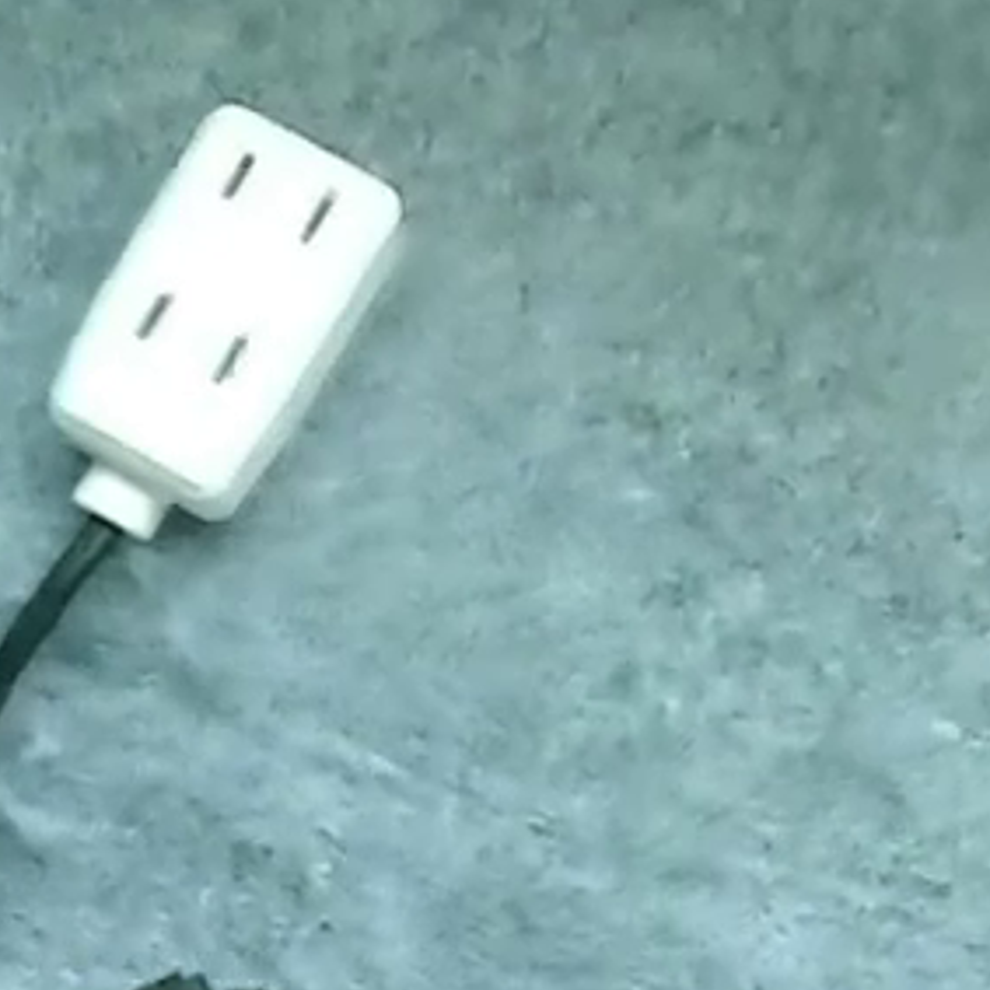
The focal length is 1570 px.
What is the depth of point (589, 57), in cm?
23.8
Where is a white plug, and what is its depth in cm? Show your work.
Position in the image: (257, 264)
Edge pixels: (102, 515), (322, 153)
Size in pixels = sqrt((322 - 102)**2 + (515 - 153)**2) = 424 px
Physical size ~ 5.9 cm
Depth = focal length * physical size / size in pixels = 1570 * 5.9 / 424 = 21.8 cm
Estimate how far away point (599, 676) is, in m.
0.234
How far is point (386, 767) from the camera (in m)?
0.234
